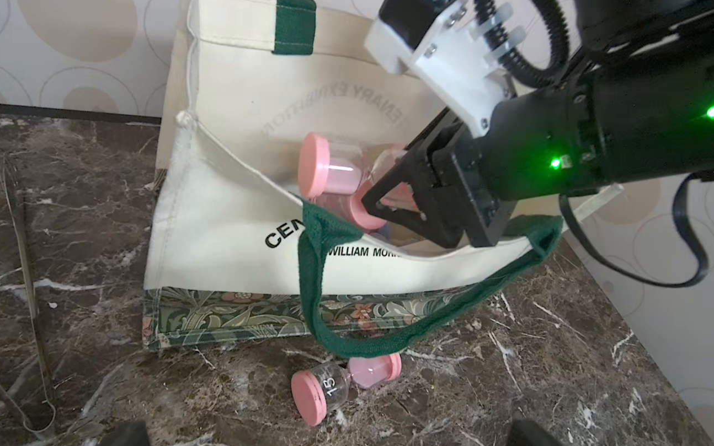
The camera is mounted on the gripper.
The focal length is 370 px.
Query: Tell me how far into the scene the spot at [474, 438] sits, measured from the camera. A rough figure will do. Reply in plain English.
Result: The spot at [474, 438] sits 39cm from the camera.
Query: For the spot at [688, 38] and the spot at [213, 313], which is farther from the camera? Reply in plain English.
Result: Of the pair the spot at [688, 38] and the spot at [213, 313], the one farther out is the spot at [213, 313].
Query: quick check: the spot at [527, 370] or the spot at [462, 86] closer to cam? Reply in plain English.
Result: Checking the spot at [527, 370] against the spot at [462, 86], the one with less depth is the spot at [462, 86].
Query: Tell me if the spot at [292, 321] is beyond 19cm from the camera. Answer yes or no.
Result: yes
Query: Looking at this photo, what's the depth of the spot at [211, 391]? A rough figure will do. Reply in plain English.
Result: The camera is separated from the spot at [211, 391] by 30cm.
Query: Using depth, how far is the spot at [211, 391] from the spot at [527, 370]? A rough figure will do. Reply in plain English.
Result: Measured point to point, the spot at [211, 391] and the spot at [527, 370] are 37cm apart.
